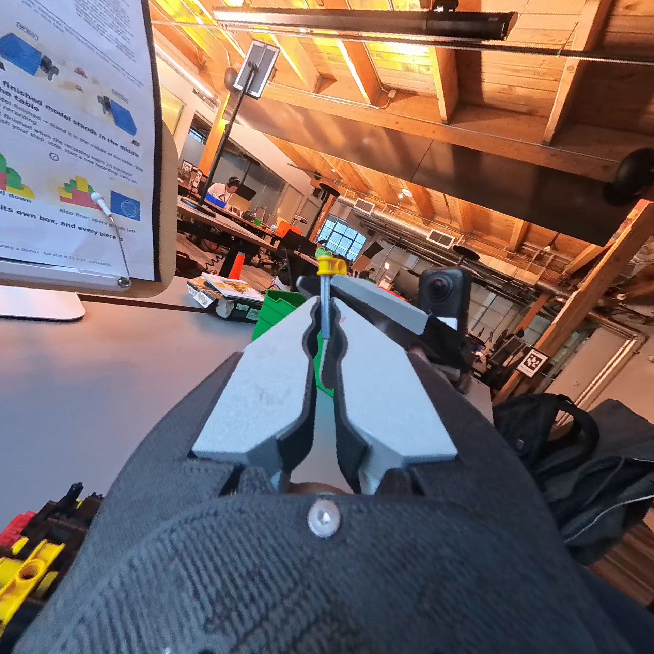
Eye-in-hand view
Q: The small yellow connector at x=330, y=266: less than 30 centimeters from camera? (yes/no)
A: yes
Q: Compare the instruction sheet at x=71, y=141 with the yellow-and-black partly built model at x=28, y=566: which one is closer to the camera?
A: the yellow-and-black partly built model
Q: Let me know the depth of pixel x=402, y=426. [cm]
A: ~7 centimeters
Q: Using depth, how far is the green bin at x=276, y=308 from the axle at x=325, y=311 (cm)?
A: ~37 centimeters
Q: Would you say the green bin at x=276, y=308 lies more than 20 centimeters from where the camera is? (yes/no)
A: yes
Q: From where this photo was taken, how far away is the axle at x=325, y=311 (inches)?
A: ~5 inches
